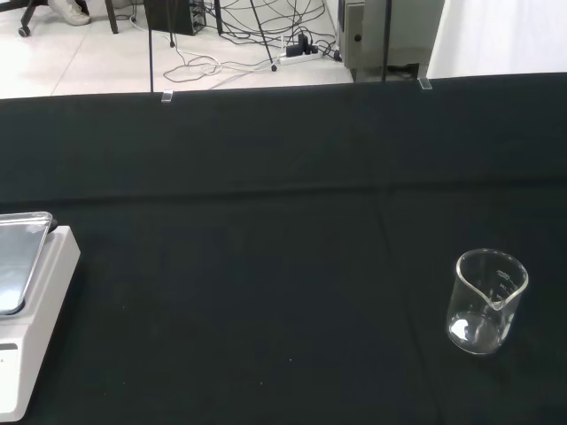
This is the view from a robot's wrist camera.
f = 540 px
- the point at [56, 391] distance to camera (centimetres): 56.2
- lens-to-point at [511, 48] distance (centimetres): 142.9
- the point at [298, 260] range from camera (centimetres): 70.1
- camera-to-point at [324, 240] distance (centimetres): 73.1
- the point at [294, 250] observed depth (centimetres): 71.6
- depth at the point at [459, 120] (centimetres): 96.0
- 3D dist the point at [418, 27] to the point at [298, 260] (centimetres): 179.7
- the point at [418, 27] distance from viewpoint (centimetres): 221.3
